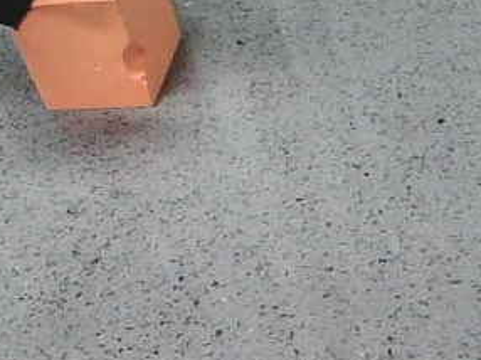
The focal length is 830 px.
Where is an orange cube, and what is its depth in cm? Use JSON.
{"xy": [98, 36], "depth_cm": 39.0}
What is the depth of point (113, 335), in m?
0.319
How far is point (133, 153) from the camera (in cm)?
39.3
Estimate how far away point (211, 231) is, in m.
0.346
